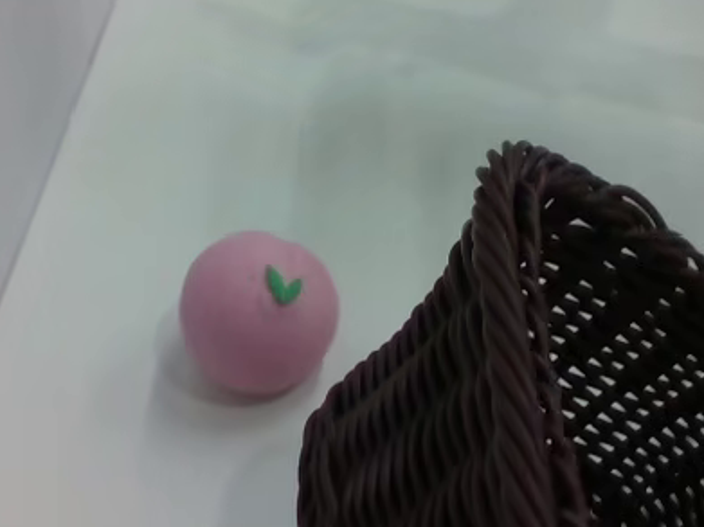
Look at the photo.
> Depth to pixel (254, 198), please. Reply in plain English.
The camera is separated from pixel (254, 198) by 53.3 centimetres.
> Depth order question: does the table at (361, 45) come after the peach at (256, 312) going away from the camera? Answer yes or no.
yes
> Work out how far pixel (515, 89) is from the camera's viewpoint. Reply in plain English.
From the lens, pixel (515, 89) is about 59.6 centimetres away.
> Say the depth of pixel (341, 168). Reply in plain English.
From the viewpoint of this photo, pixel (341, 168) is 55.0 centimetres away.
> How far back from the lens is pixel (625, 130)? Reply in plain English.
In camera coordinates, pixel (625, 130) has a depth of 57.5 centimetres.
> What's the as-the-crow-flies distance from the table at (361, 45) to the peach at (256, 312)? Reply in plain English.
Going straight from the table at (361, 45) to the peach at (256, 312) covers 25.4 centimetres.
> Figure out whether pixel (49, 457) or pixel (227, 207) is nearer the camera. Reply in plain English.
For pixel (227, 207) versus pixel (49, 457), closer to the camera is pixel (49, 457).
